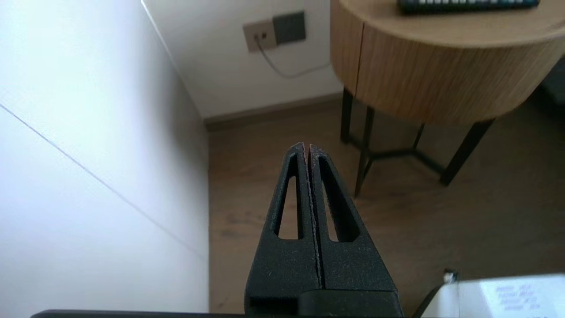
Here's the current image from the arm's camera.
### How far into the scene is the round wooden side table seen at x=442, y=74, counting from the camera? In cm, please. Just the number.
40.8

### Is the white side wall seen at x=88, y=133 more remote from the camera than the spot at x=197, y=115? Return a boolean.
false

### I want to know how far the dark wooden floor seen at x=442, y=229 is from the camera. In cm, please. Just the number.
78.3

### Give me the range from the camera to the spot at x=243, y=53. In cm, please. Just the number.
84.5

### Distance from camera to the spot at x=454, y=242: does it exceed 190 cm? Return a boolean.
false

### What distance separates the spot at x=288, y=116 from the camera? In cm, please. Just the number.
105.0

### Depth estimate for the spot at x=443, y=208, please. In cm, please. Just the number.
81.3

